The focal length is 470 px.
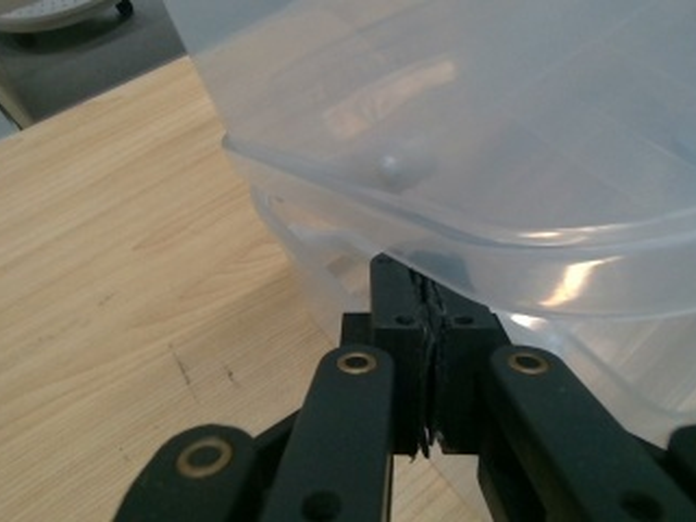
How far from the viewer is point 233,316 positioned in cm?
28.4

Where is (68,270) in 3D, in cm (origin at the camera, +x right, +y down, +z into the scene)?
(-18.3, 0.6, 31.4)

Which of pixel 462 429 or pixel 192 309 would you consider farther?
pixel 192 309

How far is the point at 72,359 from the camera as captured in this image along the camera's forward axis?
0.28 m

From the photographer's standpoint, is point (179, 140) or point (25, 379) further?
point (179, 140)

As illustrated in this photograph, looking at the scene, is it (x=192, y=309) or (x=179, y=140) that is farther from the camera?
(x=179, y=140)

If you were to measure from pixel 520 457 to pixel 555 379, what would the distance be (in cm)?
1.4

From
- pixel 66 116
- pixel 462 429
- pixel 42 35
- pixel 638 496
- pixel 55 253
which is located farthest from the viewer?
pixel 42 35

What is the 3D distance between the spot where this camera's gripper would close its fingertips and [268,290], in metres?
0.19

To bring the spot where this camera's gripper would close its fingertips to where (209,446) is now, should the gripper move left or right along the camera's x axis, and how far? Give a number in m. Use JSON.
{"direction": "left", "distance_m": 0.031}

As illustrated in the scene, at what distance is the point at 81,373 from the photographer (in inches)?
10.72

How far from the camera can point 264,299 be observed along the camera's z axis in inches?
11.34

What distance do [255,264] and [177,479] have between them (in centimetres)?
25.3

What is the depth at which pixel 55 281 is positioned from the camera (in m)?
0.31

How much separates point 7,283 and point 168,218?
0.11 m

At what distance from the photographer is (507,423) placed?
0.213ft

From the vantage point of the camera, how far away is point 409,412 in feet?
0.26

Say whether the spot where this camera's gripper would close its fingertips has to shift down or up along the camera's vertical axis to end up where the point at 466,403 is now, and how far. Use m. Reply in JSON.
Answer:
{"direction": "down", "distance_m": 0.017}

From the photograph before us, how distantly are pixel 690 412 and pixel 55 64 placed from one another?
1871 mm

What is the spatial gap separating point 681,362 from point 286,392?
208 mm

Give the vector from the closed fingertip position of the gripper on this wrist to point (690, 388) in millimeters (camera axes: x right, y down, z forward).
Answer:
(161, 58, 120)

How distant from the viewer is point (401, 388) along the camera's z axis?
0.08 metres

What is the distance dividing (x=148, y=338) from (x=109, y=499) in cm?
8.5

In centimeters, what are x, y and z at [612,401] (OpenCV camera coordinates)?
(13.9, 7.4, 24.2)

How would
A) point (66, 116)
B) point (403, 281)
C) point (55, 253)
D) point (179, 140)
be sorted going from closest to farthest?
1. point (403, 281)
2. point (55, 253)
3. point (179, 140)
4. point (66, 116)

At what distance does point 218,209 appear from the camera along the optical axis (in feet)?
1.09

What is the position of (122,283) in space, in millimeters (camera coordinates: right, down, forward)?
(-143, 14, 304)
